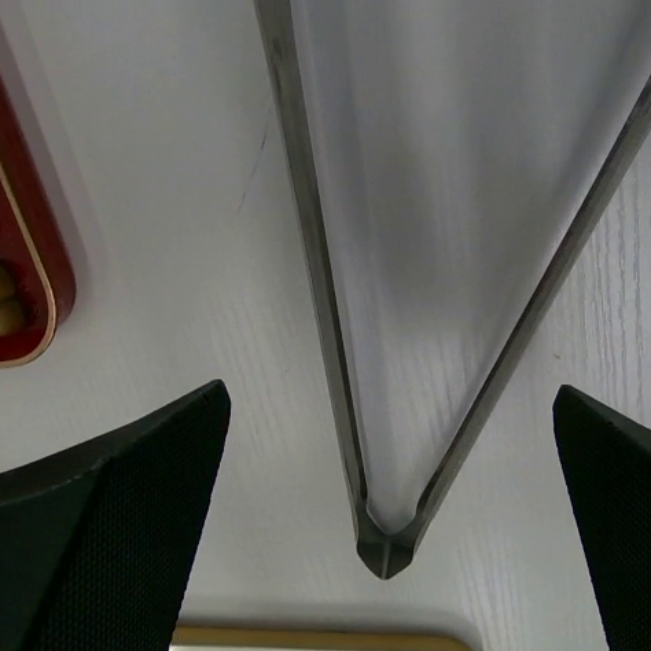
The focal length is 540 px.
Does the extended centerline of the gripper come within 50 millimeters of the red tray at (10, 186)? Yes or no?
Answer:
No
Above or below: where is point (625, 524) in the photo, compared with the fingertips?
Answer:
Below
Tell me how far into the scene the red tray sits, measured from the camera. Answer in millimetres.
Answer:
179 millimeters
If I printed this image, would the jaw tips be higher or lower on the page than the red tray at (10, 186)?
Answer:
Lower
